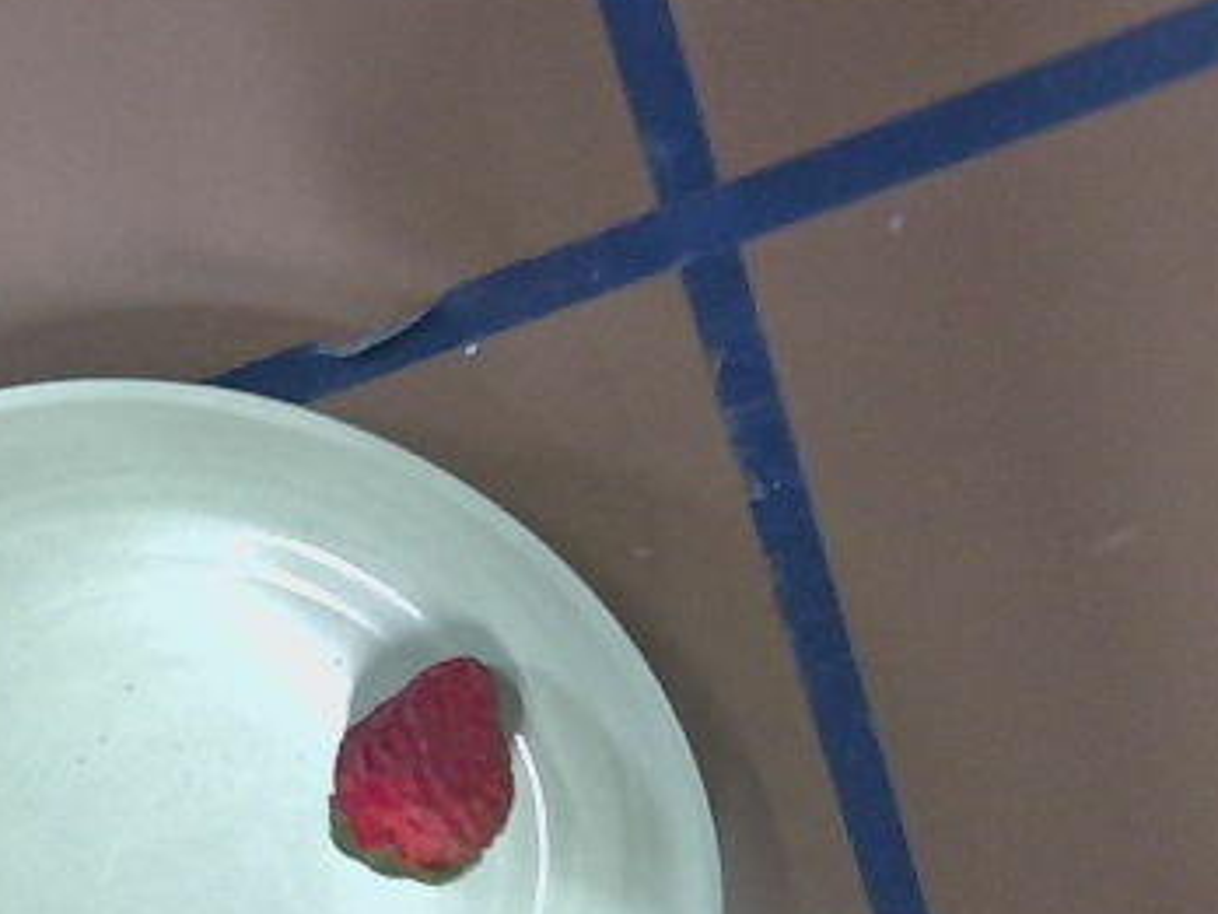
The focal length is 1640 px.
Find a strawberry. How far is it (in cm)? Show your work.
Location: (421, 779)
Endpoints: (423, 670), (423, 880)
Size in the image = 880 − 670 = 210 px
Real size ≈ 3.5 cm
Depth = focal length × real size ÷ size in the image = 1640 × 3.5 ÷ 210 = 27.3 cm
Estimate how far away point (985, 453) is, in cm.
26.6
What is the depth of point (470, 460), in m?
0.274
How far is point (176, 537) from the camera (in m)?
0.277
